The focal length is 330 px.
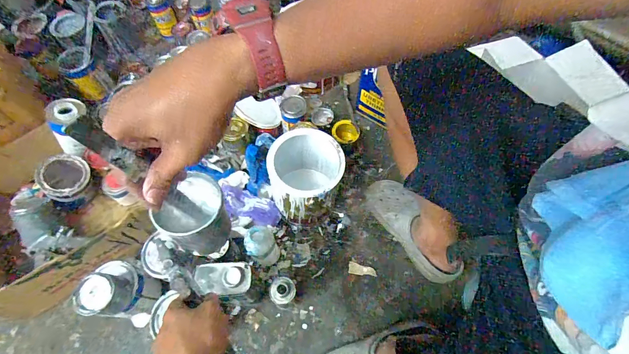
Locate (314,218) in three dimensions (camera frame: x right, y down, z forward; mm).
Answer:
(-1, 107, 854)

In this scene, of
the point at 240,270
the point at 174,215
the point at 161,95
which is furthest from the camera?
the point at 240,270

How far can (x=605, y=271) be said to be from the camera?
27.4cm

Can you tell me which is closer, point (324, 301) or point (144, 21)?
point (324, 301)

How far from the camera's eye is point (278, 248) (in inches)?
32.04

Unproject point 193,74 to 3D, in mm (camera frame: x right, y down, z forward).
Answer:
(-87, -74, 234)

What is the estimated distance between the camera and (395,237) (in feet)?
2.673

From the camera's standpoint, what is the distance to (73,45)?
0.995 meters

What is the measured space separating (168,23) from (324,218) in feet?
2.785

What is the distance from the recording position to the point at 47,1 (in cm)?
101.9

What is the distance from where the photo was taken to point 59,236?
72.3 centimetres

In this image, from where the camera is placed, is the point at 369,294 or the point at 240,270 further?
the point at 369,294

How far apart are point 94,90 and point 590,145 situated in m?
1.132

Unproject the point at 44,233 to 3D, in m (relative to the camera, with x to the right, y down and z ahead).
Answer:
(-0.606, 0.128, 0.720)

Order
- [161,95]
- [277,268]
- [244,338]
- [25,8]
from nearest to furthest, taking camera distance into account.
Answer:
[161,95] < [244,338] < [277,268] < [25,8]

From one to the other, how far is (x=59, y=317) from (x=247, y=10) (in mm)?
862

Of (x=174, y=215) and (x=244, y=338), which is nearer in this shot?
(x=174, y=215)

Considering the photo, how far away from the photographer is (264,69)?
0.238 m

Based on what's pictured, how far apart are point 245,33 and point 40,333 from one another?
34.95 inches

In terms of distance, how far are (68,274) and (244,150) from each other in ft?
1.547

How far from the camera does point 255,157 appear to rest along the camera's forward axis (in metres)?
0.856

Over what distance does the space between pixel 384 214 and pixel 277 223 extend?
266mm

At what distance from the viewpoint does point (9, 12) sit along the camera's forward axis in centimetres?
100.3
